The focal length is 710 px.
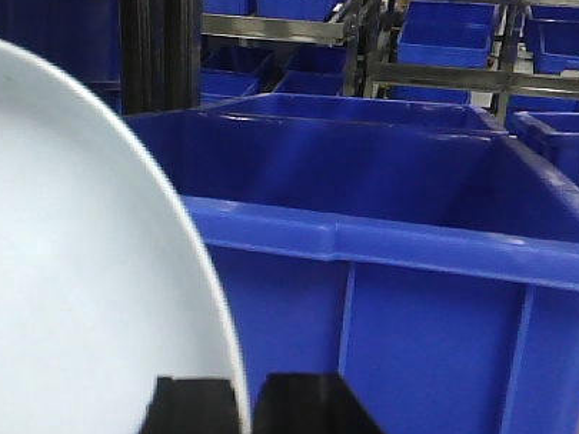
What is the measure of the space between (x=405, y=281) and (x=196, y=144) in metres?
0.501

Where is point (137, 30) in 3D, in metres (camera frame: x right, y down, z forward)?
(-0.210, -0.259, 0.975)

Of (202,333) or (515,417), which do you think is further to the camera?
(515,417)

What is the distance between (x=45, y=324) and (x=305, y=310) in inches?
6.92

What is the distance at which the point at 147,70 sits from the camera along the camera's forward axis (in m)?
0.994

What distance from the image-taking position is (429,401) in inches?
12.13

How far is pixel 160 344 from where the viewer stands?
0.131m

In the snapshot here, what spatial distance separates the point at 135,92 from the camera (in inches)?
39.71

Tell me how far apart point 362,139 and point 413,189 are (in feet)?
0.242

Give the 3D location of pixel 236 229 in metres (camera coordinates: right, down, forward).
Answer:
(-0.022, 0.005, 0.294)

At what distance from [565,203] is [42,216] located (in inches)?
12.11

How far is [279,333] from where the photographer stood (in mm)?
314

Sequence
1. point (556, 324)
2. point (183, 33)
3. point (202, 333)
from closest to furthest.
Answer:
point (202, 333)
point (556, 324)
point (183, 33)

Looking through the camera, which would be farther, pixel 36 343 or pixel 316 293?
pixel 316 293

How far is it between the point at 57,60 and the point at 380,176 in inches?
20.25

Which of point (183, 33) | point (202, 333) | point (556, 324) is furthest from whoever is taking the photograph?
point (183, 33)

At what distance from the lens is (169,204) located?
0.132m

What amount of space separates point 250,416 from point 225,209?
200 mm

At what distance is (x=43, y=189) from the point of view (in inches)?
5.45

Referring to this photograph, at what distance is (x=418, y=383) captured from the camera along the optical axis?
30.7 cm

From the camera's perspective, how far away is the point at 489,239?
283mm

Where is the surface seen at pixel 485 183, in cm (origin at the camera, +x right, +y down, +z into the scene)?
(17.9, -3.1, 66.7)
